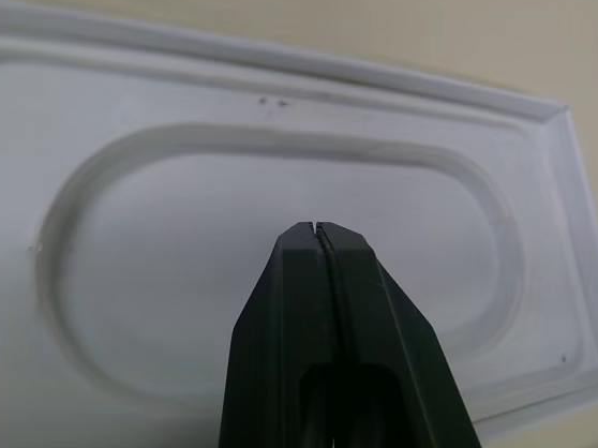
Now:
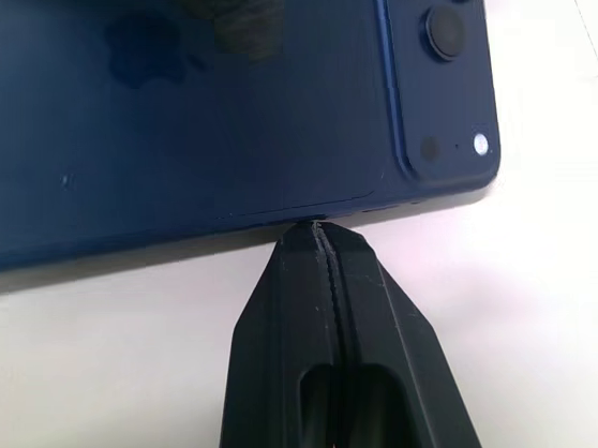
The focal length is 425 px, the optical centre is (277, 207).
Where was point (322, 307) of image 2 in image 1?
on the gripper
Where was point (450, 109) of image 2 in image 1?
out of view
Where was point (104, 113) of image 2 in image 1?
out of view
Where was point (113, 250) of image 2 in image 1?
out of view
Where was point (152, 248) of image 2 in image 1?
out of view
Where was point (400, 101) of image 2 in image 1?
out of view
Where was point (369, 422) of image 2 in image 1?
on the gripper
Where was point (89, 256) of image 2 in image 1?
out of view
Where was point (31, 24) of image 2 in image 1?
out of view
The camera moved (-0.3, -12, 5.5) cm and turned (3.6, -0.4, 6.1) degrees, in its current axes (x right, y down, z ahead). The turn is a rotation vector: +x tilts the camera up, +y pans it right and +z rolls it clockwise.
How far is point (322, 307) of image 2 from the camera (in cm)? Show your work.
Same point in image 1: it moves with the camera, so can't triangulate
Estimated depth ≈ 6.5 cm
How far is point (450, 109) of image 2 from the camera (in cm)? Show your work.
Same point in image 1: out of view, so can't triangulate
Estimated depth ≈ 12.6 cm
